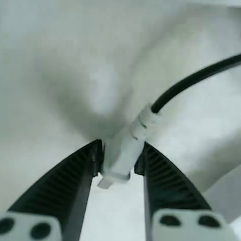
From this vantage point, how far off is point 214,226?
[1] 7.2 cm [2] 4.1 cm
[1] 7.2 cm

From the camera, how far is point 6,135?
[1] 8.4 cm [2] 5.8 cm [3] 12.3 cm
[3] 12.3 cm

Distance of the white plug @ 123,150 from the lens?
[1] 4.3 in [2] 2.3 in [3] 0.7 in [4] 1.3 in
[1] 4.3 in

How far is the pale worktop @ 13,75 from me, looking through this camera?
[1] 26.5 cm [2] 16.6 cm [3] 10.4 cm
[3] 10.4 cm

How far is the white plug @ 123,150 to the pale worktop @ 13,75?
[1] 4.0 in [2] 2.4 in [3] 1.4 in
[2] 2.4 in

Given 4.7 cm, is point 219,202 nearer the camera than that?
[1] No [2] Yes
[1] No

